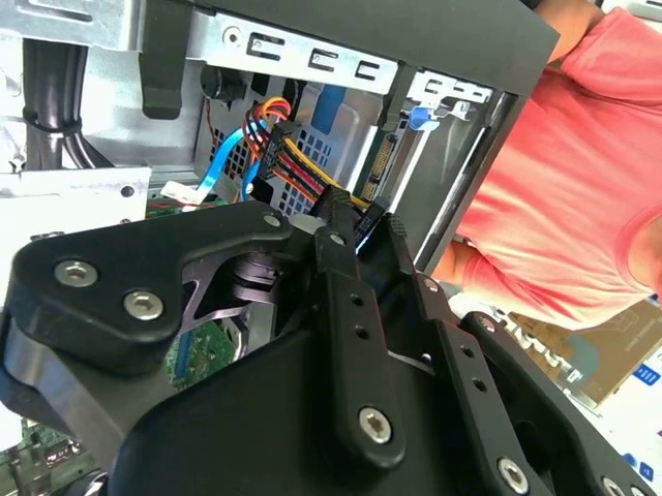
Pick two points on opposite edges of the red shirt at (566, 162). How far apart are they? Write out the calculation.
Physical size ≈ 49.2 cm
Endpoints: (549, 321), (579, 44)
Size in pixels = √((579 - 549)² + (321 - 44)²) = 279 px
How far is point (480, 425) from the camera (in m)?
0.071
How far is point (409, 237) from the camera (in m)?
0.289
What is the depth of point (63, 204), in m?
0.099
